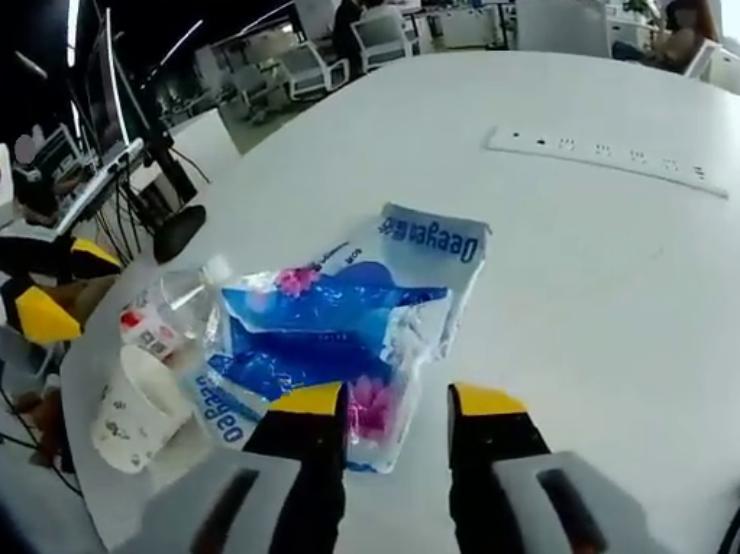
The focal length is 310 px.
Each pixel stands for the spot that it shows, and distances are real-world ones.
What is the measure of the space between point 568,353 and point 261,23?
6.411 meters

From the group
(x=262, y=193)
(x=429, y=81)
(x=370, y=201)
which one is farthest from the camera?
(x=429, y=81)

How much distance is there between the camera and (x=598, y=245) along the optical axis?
168mm

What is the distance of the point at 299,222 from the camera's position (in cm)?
29.5

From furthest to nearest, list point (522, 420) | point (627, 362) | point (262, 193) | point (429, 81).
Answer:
point (429, 81) > point (262, 193) > point (627, 362) > point (522, 420)

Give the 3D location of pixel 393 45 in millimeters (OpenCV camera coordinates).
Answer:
(174, -2020, 2105)

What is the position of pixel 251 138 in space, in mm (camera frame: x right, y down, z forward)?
(-1554, -1738, 3407)

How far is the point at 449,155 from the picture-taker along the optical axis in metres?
0.295

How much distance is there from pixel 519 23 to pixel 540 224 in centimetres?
140.2

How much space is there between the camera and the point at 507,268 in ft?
0.607

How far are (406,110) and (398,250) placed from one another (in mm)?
315

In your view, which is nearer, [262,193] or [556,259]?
[556,259]

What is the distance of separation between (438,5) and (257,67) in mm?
3082

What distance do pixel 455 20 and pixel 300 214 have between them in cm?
535.2

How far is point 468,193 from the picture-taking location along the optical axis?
24.5cm

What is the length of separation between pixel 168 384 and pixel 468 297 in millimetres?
216

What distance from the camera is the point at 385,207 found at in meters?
0.242

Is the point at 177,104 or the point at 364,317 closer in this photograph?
the point at 364,317

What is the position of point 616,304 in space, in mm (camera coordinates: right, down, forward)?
(147, 21, 139)

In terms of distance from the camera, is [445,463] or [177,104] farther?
[177,104]

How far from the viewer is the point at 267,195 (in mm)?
359

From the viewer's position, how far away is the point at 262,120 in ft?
12.676

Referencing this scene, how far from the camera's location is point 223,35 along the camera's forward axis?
3.749m
